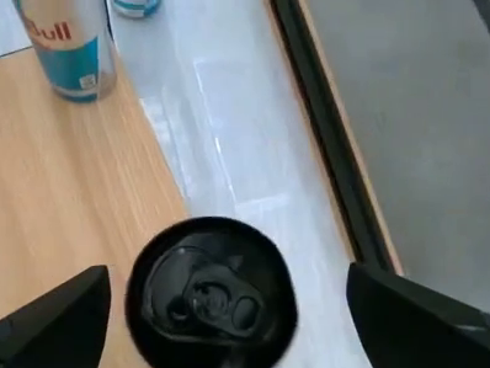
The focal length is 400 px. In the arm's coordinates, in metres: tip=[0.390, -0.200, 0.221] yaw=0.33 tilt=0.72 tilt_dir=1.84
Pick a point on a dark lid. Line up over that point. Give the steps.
Dark lid: at (212, 315)
Going straight down, the gripper lands at: (221, 296)
Error right in the image ≈ -0.003 m
Error up in the image ≈ -0.005 m
Image right, in the arm's axes = (cos(yaw), sin(yaw)) = (cos(0.33), sin(0.33)) = (0.946, 0.324)
Image up, in the arm's axes = (-sin(yaw), cos(yaw)) = (-0.324, 0.946)
Move = error right · image right + error up · image up = -0.003 · (0.946, 0.324) + (-0.005) · (-0.324, 0.946) = (-0.001, -0.006) m
Goal = tip + move = (0.390, -0.200) + (-0.001, -0.006) = (0.389, -0.206) m
Distance to move = √((-0.001)² + (-0.006)²) = 0.006 m
Already lined up (within 0.02 m)? 0.006 < 0.02, so yes
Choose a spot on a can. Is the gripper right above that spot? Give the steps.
Can: at (64, 24)
Going straight down, the gripper lands at: (221, 296)
Error right in the image ≈ -0.079 m
Error up in the image ≈ 0.165 m
Image right, in the arm's axes = (cos(yaw), sin(yaw)) = (cos(0.33), sin(0.33)) = (0.946, 0.324)
Image up, in the arm's axes = (-sin(yaw), cos(yaw)) = (-0.324, 0.946)
Move = error right · image right + error up · image up = -0.079 · (0.946, 0.324) + 0.165 · (-0.324, 0.946) = (-0.128, 0.130) m
Goal = tip + move = (0.390, -0.200) + (-0.128, 0.130) = (0.262, -0.070) m
Distance to move = √((-0.128)² + 0.130²) = 0.182 m
Lined up (within 0.02 m)? 0.182 ≥ 0.02, so no
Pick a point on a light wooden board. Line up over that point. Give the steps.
Light wooden board: at (35, 196)
Going straight down, the gripper lands at: (221, 296)
Error right in the image ≈ -0.114 m
Error up in the image ≈ 0.097 m
Image right, in the arm's axes = (cos(yaw), sin(yaw)) = (cos(0.33), sin(0.33)) = (0.946, 0.324)
Image up, in the arm's axes = (-sin(yaw), cos(yaw)) = (-0.324, 0.946)
Move = error right · image right + error up · image up = -0.114 · (0.946, 0.324) + 0.097 · (-0.324, 0.946) = (-0.139, 0.055) m
Goal = tip + move = (0.390, -0.200) + (-0.139, 0.055) = (0.251, -0.145) m
Distance to move = √((-0.139)² + 0.055²) = 0.149 m
Already lined up (within 0.02 m)? 0.149 ≥ 0.02, so no
